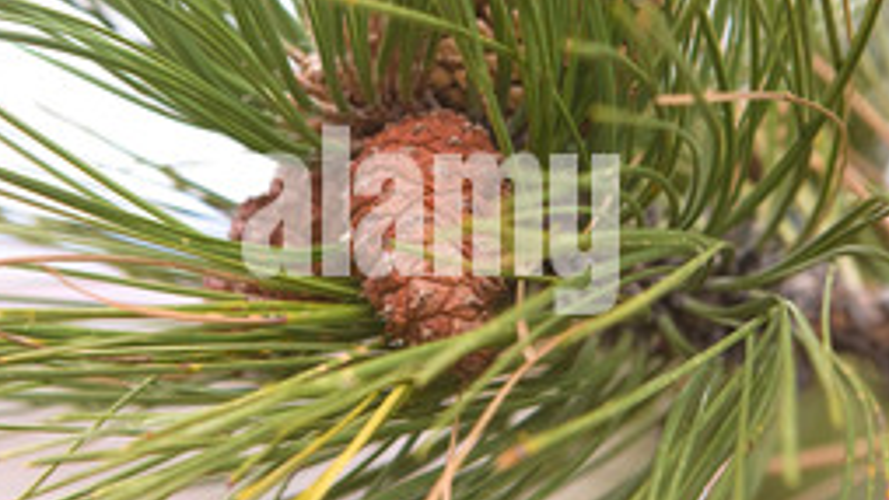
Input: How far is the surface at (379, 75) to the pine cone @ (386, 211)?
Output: About 1.3 inches
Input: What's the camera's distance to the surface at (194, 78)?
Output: About 13.0 inches
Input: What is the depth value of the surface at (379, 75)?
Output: About 13.7 inches
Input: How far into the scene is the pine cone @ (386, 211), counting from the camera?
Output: About 12.9 inches
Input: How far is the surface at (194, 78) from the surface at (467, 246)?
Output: About 2.4 inches
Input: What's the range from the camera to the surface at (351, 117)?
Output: About 13.9 inches
